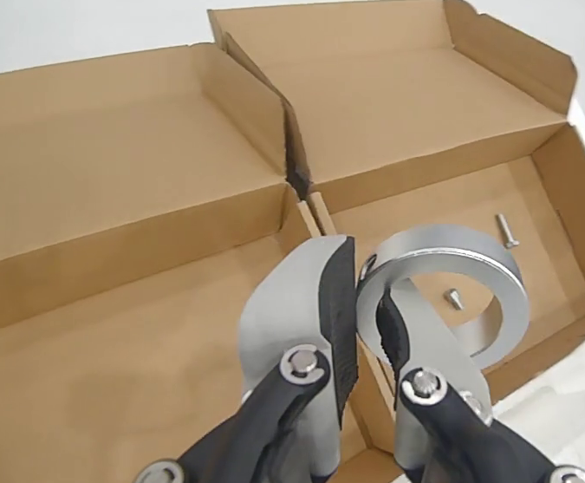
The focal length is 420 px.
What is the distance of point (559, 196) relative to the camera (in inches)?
17.64

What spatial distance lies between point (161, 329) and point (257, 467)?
0.903ft

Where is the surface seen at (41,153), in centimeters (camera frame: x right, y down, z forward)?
(-19.7, -6.9, 36.3)

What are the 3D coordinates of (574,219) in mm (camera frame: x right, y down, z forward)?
(327, -28, 437)

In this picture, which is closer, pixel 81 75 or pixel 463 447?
pixel 463 447

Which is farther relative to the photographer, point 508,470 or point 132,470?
point 132,470

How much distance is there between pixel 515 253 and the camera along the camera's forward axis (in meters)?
0.43

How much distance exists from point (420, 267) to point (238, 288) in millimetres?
248

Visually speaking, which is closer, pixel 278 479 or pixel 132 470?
pixel 278 479

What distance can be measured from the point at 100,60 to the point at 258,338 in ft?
1.51

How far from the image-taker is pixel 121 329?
1.069 ft

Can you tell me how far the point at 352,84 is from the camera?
448 mm

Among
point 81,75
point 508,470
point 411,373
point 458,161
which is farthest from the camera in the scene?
point 81,75

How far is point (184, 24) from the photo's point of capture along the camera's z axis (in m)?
1.25

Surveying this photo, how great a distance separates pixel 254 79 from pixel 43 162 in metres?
0.17

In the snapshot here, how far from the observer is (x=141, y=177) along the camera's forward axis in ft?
1.07

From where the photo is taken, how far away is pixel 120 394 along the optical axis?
31.2 cm

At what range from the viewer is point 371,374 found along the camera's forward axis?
29.2cm

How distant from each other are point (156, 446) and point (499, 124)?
1.364ft

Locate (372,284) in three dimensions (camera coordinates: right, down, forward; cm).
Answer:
(2.5, 1.3, 12.7)

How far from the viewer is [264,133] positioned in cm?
33.9

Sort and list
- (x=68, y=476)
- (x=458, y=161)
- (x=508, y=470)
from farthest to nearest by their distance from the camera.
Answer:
(x=458, y=161) → (x=68, y=476) → (x=508, y=470)

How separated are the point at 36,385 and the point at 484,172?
454 mm
